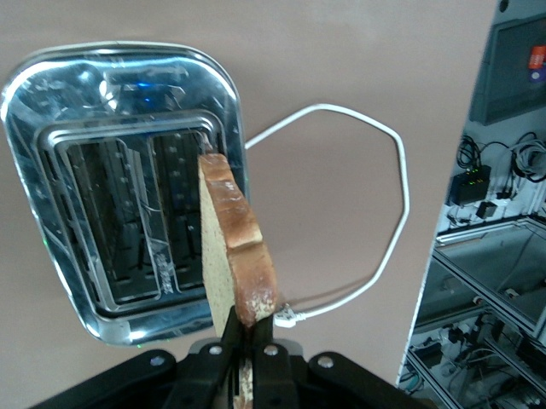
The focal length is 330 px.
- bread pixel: x=235, y=247
